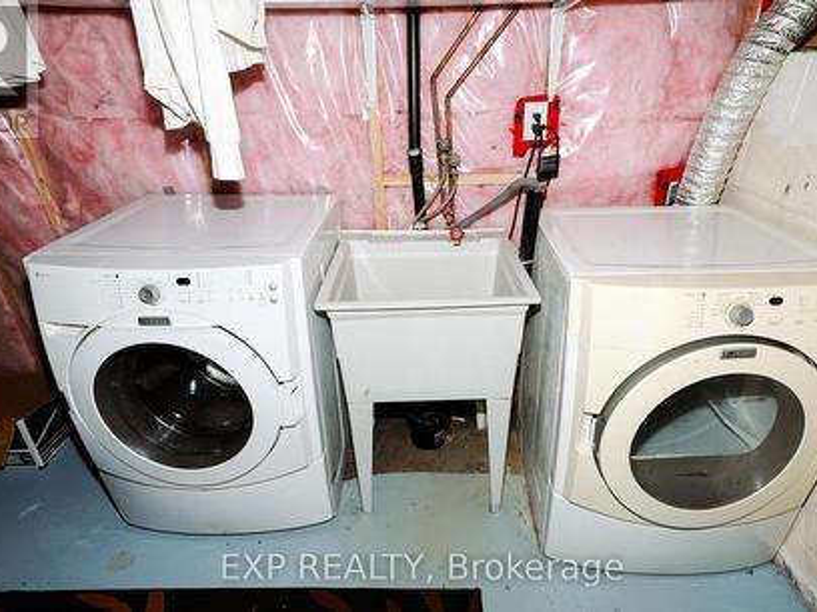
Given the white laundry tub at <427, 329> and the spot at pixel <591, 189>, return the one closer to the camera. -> white laundry tub at <427, 329>
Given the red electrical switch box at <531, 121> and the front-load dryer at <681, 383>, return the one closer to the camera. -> front-load dryer
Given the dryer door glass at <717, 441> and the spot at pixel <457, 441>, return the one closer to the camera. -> dryer door glass at <717, 441>
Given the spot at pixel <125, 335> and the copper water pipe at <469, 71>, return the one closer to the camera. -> spot at pixel <125, 335>
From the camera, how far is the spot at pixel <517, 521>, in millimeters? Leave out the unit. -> 1832
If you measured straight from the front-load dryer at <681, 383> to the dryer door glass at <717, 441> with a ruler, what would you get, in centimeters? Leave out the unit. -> 37.5
